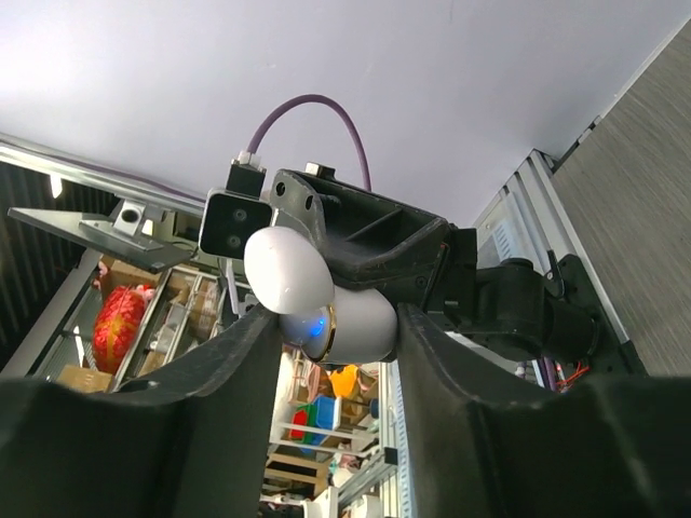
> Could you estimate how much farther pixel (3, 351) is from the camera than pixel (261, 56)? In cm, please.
About 286.0 cm further away.
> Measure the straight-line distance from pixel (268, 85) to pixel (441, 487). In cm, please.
Close to 59.5 cm.
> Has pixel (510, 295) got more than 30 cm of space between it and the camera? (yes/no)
Yes
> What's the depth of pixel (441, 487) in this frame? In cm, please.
Depth: 8.2 cm.
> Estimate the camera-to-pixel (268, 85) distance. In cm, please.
I'd estimate 58.7 cm.
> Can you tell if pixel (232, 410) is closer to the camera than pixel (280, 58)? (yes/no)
Yes
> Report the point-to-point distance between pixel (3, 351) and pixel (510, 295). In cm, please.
It comes to 430.0 cm.
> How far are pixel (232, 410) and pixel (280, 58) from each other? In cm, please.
Estimated: 56.4 cm.
